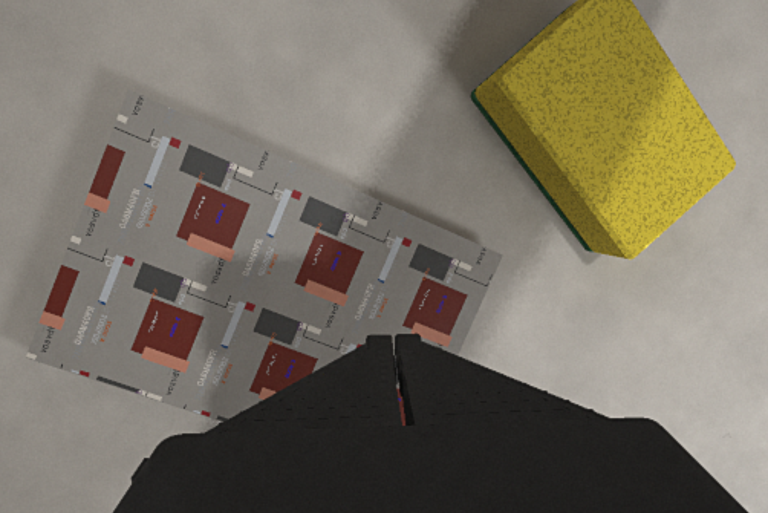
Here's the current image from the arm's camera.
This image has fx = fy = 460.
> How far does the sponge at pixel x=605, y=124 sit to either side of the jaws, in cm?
right 9.8 cm
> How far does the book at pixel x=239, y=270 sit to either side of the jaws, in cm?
left 6.8 cm
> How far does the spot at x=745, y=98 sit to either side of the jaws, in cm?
right 20.0 cm
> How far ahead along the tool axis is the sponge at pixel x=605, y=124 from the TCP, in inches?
~3.4 in
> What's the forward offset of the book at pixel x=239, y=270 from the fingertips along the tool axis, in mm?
~86 mm
